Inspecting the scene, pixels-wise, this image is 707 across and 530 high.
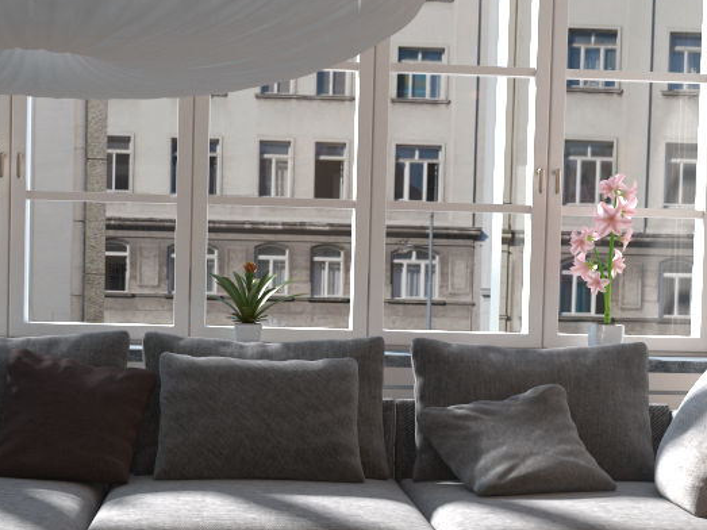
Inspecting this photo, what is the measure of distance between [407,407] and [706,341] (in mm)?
1396

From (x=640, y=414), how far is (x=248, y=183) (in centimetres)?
5627

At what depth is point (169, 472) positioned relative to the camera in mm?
3652

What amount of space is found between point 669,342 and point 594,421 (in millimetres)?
925

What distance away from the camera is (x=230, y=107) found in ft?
197

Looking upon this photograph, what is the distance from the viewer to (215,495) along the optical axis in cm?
341

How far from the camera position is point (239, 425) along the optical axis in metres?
3.73

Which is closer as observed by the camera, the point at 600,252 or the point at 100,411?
the point at 100,411

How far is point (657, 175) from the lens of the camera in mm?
53147

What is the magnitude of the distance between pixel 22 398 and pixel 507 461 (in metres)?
1.53

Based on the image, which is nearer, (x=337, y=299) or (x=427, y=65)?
(x=427, y=65)

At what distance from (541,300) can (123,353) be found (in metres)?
1.69

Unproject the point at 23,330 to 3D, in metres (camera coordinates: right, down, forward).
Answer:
(-1.26, 0.25, 4.50)

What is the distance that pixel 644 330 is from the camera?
5277 centimetres

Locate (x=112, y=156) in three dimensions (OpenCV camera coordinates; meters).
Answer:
(-12.25, -5.52, 60.66)

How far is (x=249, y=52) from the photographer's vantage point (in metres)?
2.09

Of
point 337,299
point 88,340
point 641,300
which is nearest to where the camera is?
point 88,340

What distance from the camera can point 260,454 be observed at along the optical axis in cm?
370

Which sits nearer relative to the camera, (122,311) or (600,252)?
(600,252)

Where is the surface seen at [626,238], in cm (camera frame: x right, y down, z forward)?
(102, -10, 453)

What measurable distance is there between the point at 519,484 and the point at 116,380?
1.31 meters

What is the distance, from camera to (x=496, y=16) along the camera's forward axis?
57572 millimetres

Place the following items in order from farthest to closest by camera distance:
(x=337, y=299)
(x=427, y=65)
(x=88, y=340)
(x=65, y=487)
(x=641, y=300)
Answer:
(x=337, y=299) → (x=641, y=300) → (x=427, y=65) → (x=88, y=340) → (x=65, y=487)
